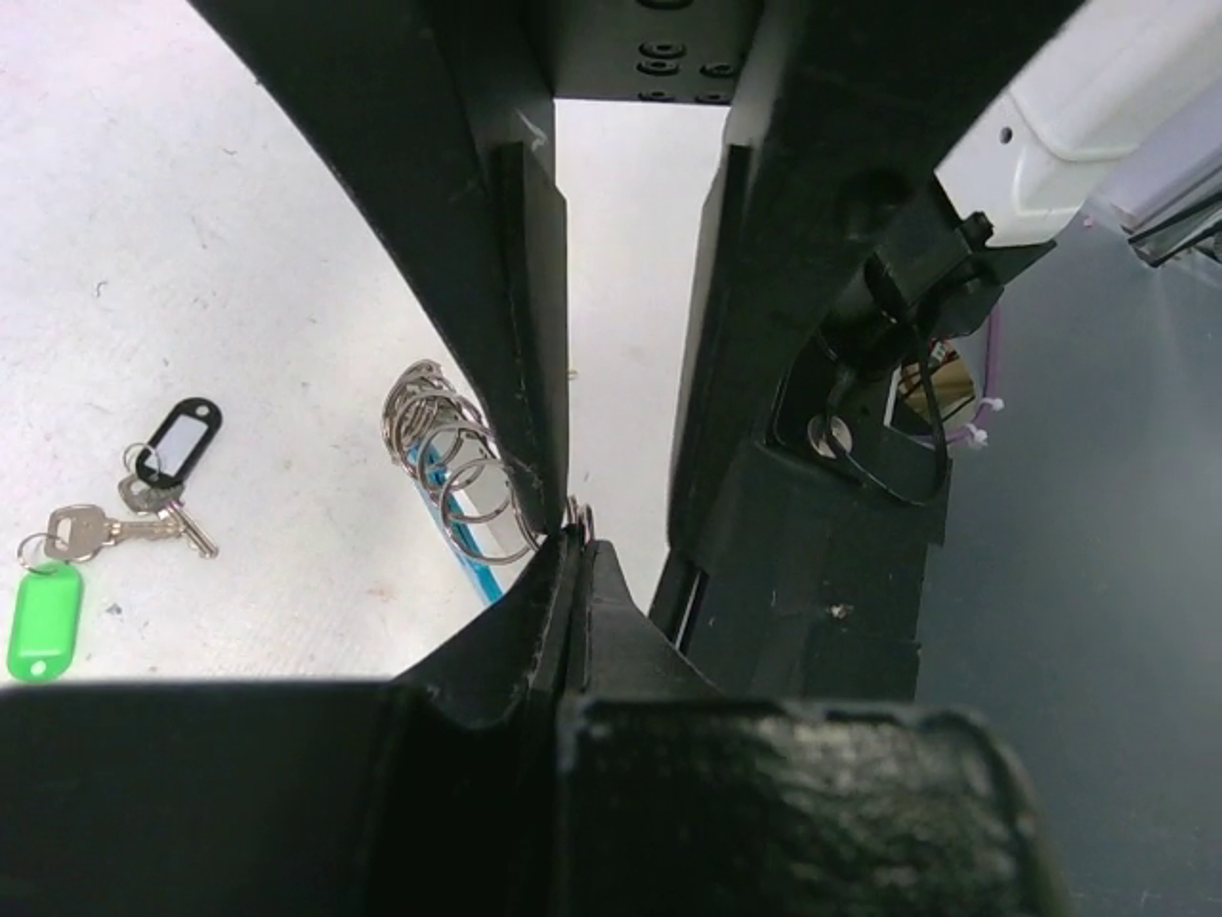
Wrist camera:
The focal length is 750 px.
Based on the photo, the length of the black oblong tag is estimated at 4.8 cm.
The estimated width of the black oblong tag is 2.3 cm.
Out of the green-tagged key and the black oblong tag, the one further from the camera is the black oblong tag.
